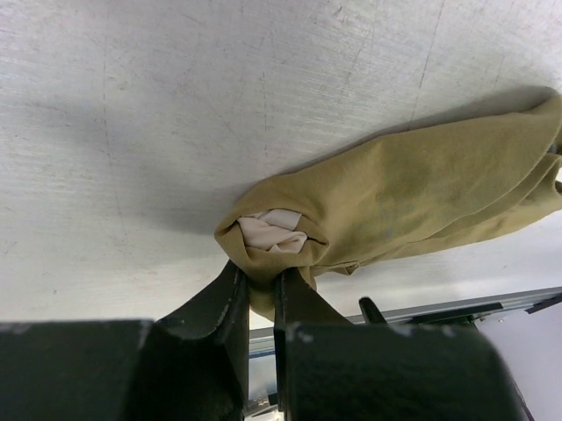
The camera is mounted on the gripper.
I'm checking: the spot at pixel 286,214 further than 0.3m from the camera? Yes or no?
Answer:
no
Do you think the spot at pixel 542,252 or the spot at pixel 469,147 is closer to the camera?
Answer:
spot at pixel 469,147
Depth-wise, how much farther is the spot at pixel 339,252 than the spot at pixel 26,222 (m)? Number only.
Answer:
0.052
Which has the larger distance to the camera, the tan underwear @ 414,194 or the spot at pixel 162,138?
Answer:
tan underwear @ 414,194
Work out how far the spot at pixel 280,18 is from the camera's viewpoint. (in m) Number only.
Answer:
0.074
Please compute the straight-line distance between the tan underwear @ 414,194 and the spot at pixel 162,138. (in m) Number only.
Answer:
0.091
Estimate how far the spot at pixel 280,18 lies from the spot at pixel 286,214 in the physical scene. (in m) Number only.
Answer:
0.066
